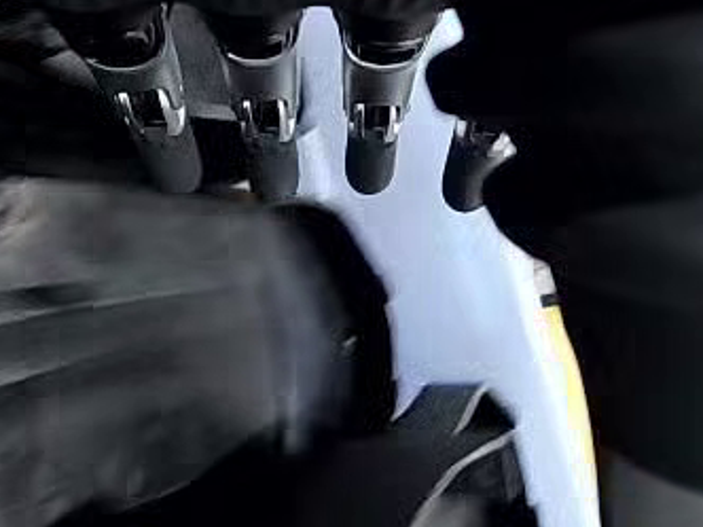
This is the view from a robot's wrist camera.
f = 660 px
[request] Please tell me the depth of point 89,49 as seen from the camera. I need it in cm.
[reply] 11.5 cm
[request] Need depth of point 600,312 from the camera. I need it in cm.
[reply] 6.6 cm
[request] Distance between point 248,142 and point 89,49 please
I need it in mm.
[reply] 55 mm
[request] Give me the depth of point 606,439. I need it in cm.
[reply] 7.4 cm
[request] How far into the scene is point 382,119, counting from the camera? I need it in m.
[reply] 0.162 m
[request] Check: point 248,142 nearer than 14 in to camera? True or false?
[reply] true
